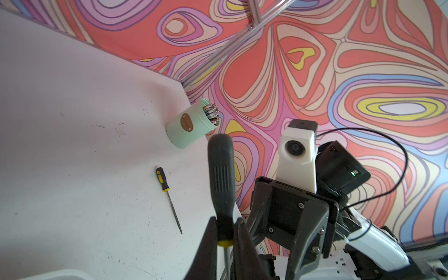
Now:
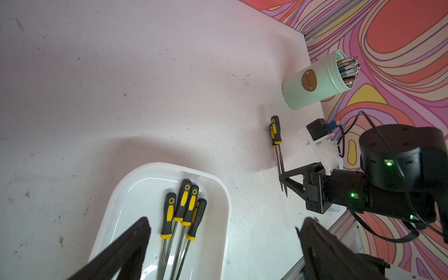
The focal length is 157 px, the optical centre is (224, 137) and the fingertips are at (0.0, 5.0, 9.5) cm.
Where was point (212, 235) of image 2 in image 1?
out of view
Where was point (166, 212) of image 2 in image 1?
out of view
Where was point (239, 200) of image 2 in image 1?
[125, 273]
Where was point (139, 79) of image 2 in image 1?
out of view
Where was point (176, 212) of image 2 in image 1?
out of view
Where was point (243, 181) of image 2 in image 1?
[129, 247]
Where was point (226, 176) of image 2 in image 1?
[100, 254]
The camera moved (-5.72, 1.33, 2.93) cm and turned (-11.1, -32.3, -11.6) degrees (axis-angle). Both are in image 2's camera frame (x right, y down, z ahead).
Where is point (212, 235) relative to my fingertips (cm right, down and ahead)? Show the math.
Match in image 1: out of view, so can't triangulate
Depth by eye ~ 27.0 cm
Right of the camera ~ -2.1 cm
Down from the camera ~ 15.9 cm
From the fingertips = (right, down, depth) - fingertips = (-2.1, 15.9, 27.0) - (0.0, 5.0, 9.5) = (-2.1, 10.9, 17.5) cm
Between the fingers? no
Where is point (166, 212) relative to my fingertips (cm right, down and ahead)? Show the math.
Match in image 1: out of view, so can't triangulate
Depth by eye ~ 24.1 cm
Right of the camera ~ -9.0 cm
Down from the camera ~ 10.8 cm
From the fingertips = (right, down, depth) - fingertips = (-9.0, 10.8, 24.1) - (0.0, 5.0, 9.5) = (-9.0, 5.8, 14.6) cm
Between the fingers? no
